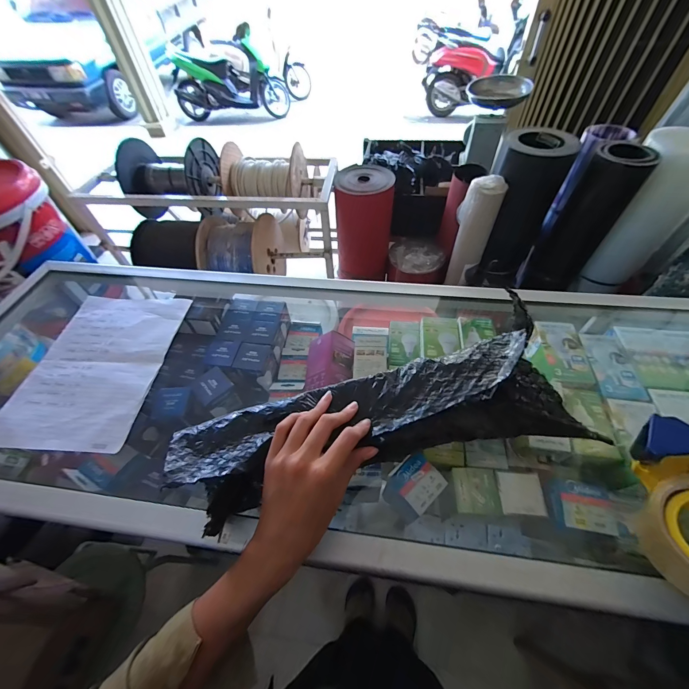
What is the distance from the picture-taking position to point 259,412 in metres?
0.31

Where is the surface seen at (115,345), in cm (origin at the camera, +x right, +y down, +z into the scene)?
(-34.1, 0.1, 45.2)

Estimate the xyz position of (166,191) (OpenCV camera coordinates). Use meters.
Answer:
(-0.774, -0.664, 1.322)

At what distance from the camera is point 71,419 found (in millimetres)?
384

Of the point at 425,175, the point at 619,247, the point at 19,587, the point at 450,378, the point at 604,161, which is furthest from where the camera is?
the point at 425,175

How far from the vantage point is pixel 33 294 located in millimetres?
557

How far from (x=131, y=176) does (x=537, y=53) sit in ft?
6.65

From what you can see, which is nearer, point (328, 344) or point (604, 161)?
point (328, 344)

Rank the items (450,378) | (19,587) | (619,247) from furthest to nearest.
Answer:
(619,247), (19,587), (450,378)

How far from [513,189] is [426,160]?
0.55m

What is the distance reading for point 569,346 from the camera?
0.50 meters

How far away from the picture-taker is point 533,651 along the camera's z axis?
3.269 feet

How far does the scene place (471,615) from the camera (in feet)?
4.03

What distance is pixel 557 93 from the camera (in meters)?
1.72

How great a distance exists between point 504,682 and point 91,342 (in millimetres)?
1581

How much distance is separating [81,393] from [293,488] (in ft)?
1.19

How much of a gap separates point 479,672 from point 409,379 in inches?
57.55

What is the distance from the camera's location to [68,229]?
921mm

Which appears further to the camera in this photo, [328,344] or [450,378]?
[328,344]

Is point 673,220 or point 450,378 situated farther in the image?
point 673,220

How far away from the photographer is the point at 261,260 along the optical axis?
3.900ft

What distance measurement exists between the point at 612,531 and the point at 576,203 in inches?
43.76

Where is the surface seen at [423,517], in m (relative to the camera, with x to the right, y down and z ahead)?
(0.181, 0.397, 0.697)
